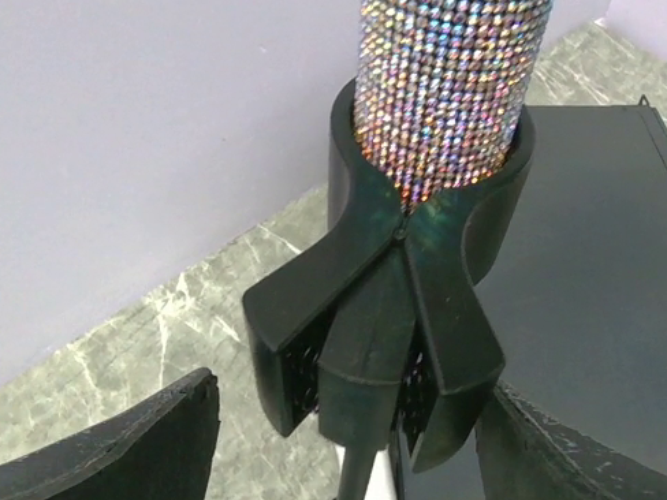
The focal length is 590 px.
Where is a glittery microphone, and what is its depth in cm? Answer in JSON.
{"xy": [451, 37], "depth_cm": 11.0}
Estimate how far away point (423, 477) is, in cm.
37.4
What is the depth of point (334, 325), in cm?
11.3
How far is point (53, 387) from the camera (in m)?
0.450
